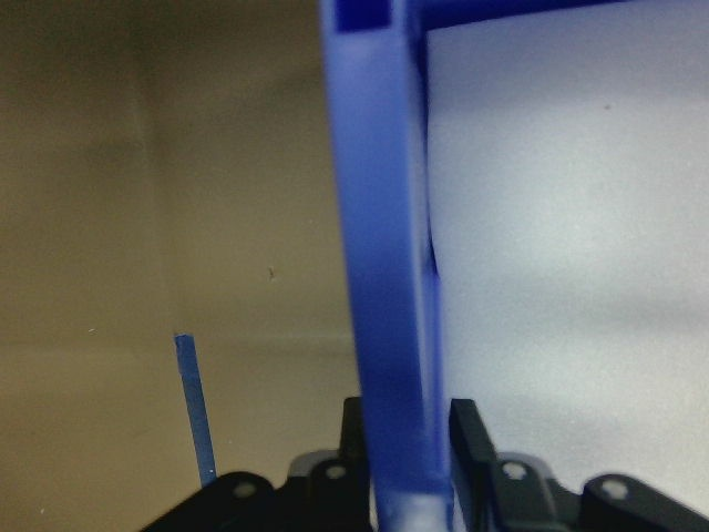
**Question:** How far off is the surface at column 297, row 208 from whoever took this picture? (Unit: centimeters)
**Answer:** Approx. 22.2 cm.

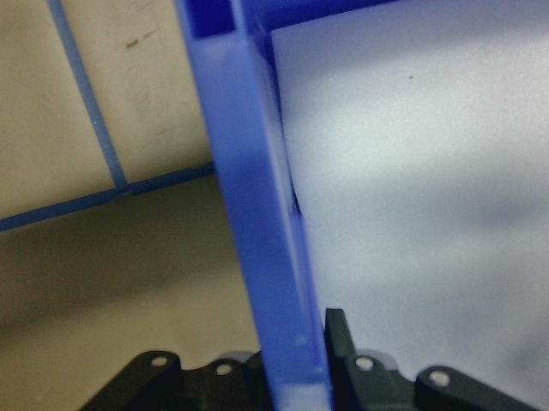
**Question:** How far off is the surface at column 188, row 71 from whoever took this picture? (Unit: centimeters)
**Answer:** Approx. 29.2 cm.

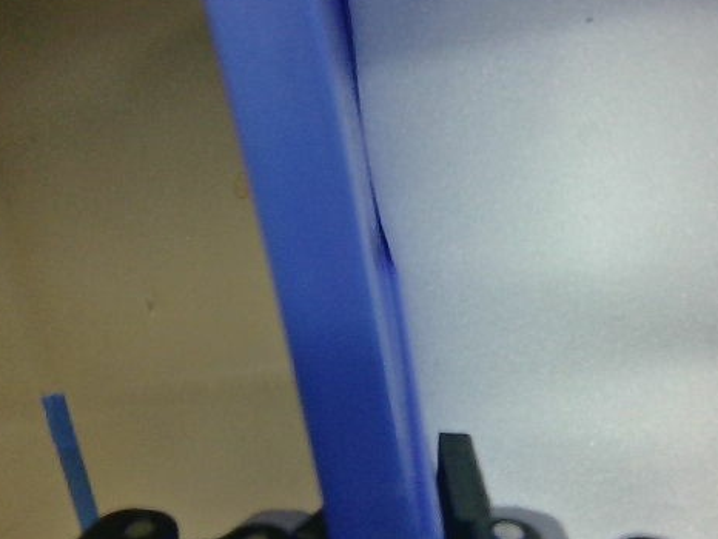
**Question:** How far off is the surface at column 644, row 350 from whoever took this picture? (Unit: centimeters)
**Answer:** Approx. 24.1 cm.

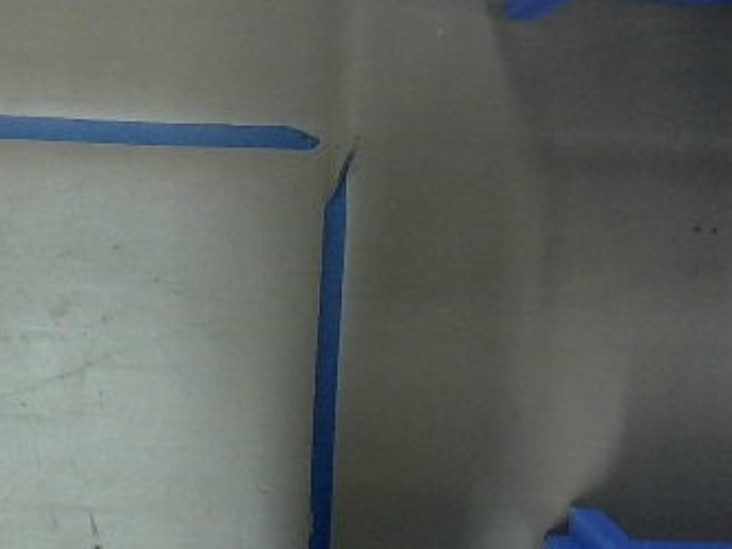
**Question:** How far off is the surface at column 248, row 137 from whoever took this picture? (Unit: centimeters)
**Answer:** Approx. 44.7 cm.

